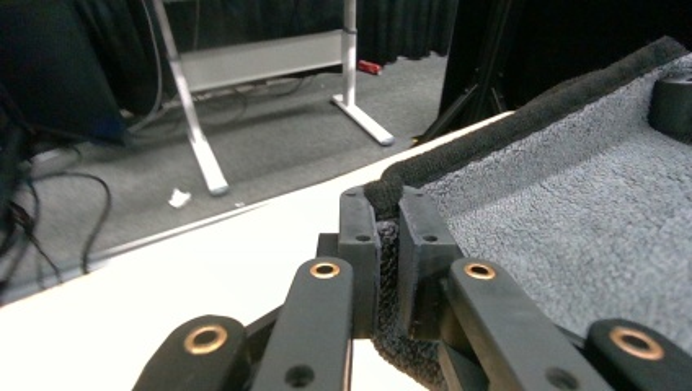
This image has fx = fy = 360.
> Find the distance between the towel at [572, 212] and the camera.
The distance from the camera to the towel at [572, 212] is 0.117m.
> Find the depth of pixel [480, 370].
From where the picture was taken, pixel [480, 370] is about 0.063m away.
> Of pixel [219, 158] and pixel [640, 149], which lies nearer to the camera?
Out of pixel [219, 158] and pixel [640, 149], closest to the camera is pixel [640, 149].
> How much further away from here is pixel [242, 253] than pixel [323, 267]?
The difference in camera distance, pixel [242, 253] minus pixel [323, 267], is 0.261m.
